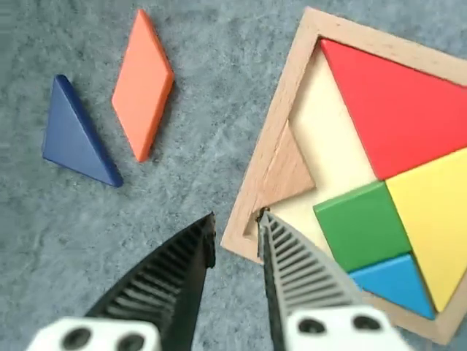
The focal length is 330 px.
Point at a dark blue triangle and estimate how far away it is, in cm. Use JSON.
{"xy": [74, 134], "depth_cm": 17.9}
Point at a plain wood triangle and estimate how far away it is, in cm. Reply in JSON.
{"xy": [286, 175], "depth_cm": 16.8}
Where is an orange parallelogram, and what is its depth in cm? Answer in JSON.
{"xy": [144, 83], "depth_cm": 16.8}
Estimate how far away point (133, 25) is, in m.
0.175
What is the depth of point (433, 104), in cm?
14.6
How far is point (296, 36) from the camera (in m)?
0.152
